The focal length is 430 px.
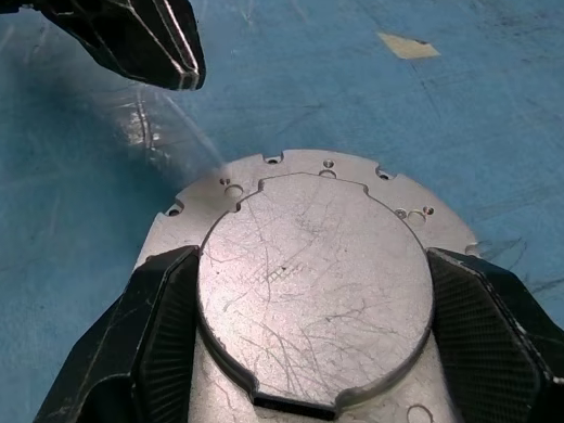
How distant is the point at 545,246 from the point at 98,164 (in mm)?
179

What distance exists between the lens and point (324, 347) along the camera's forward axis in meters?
0.082

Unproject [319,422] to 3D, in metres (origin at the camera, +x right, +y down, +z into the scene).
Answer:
(0.007, 0.040, 0.080)

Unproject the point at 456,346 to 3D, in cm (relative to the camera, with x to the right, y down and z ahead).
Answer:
(3.3, 2.6, 8.3)

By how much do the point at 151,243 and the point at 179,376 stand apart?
37 millimetres

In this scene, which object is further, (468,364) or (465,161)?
(465,161)

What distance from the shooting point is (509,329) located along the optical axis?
6.9cm

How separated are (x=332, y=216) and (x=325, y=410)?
4.3cm

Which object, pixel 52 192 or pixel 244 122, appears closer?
pixel 52 192

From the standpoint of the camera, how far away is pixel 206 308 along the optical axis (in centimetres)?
8.7

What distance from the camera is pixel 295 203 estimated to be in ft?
0.344

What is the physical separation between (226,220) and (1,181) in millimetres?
121

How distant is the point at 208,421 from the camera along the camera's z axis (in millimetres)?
80

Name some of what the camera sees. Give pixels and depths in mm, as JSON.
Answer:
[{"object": "lid", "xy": [312, 291], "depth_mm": 89}]

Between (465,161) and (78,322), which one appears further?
(465,161)

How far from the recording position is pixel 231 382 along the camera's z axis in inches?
3.31

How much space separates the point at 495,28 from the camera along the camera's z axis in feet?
0.870

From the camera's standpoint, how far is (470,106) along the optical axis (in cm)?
21.6
